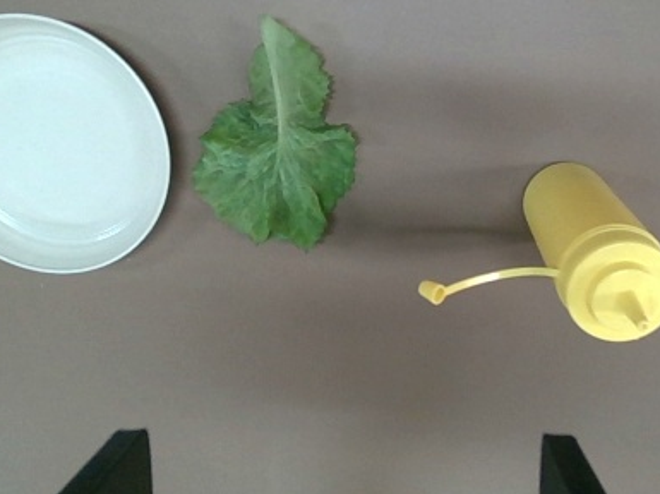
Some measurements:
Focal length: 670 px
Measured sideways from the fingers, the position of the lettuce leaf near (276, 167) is 0.076 meters to the left.
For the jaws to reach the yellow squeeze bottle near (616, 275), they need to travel 0.129 meters to the right, 0.002 meters up and 0.189 meters forward.
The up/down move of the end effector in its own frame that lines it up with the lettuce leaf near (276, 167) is 0.051 meters up.
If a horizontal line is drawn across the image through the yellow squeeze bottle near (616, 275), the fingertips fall below it.
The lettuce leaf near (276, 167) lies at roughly 0.497 meters from the camera.
